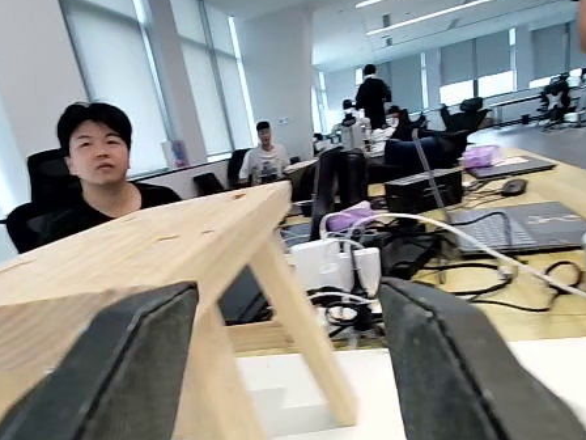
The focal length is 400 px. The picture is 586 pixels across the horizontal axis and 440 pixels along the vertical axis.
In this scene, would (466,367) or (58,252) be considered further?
(58,252)

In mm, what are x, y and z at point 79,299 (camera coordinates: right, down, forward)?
(-70, 26, 127)

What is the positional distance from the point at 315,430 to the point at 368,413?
2.11 inches

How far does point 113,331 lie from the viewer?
0.068 meters

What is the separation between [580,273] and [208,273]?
625 millimetres

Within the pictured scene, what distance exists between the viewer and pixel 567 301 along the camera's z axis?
1.725ft

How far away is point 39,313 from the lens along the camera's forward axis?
0.130 metres

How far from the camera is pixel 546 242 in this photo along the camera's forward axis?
28.19 inches

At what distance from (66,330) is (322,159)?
931mm

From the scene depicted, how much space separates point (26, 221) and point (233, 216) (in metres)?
1.258

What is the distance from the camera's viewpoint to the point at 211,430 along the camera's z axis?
0.150 m

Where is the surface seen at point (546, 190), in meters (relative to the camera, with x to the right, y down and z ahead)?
(0.710, -0.079, 1.146)

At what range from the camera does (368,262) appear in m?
0.600

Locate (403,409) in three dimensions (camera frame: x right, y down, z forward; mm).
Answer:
(24, 40, 81)

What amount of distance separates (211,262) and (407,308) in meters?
0.100

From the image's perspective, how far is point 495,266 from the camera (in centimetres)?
68.0

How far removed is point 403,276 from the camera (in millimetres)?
695

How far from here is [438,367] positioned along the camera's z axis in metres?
0.065
